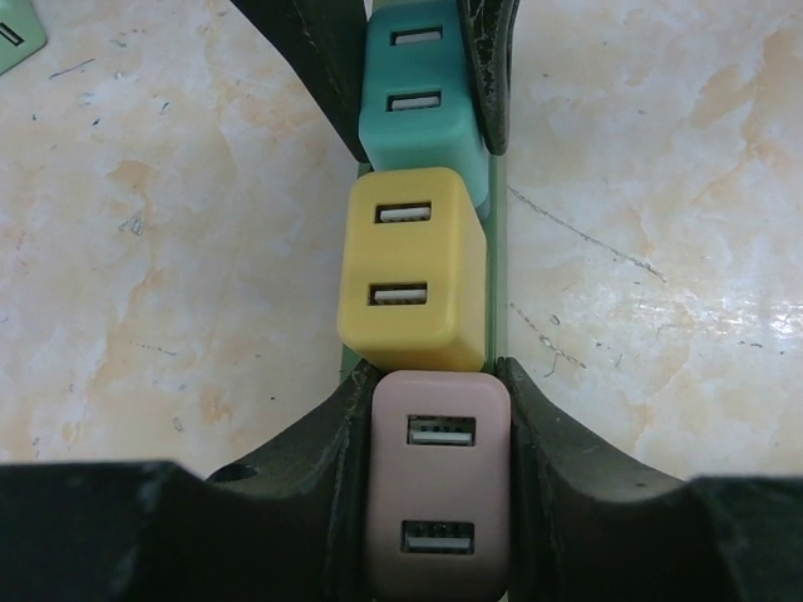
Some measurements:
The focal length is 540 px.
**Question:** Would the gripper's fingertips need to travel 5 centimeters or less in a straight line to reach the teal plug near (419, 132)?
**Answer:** No.

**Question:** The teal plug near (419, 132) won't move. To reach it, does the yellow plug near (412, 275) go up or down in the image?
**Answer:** up

